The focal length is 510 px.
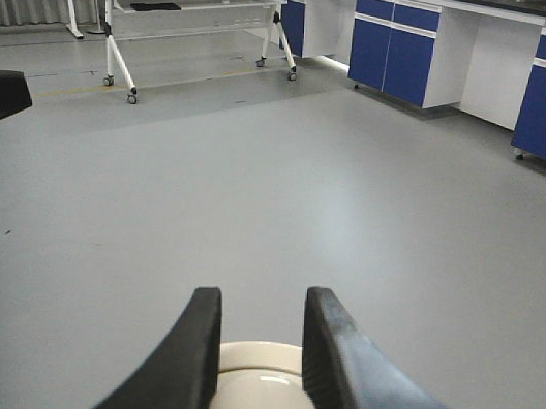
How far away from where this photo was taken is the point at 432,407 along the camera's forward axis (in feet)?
0.25

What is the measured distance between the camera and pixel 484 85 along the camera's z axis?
3158mm

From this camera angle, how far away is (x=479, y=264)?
6.216ft

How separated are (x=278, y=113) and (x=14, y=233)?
1.86 metres

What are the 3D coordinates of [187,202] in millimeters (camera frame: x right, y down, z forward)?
(-373, -8, 2217)

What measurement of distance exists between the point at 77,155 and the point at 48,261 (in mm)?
959

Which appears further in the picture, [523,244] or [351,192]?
[351,192]

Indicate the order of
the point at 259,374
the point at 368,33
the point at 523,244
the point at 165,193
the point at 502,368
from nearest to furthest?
1. the point at 259,374
2. the point at 502,368
3. the point at 523,244
4. the point at 165,193
5. the point at 368,33

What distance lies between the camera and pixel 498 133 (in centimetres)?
310.0

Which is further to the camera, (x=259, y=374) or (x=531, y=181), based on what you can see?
(x=531, y=181)

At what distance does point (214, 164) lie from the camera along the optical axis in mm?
2582

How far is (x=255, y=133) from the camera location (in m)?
2.99

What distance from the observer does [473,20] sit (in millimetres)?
3034

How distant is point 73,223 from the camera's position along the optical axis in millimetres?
2045

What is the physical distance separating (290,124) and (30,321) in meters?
1.99

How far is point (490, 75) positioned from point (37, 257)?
2.69 metres

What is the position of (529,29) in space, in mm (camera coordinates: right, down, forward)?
(1400, -958, 2817)

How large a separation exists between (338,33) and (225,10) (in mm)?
1101

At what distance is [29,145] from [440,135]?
7.634 feet

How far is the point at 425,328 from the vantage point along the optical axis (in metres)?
1.58

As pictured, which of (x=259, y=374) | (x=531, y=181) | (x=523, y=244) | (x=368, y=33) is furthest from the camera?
(x=368, y=33)

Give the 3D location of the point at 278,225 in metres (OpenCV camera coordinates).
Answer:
(0.023, 0.086, 2.086)

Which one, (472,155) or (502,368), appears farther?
(472,155)
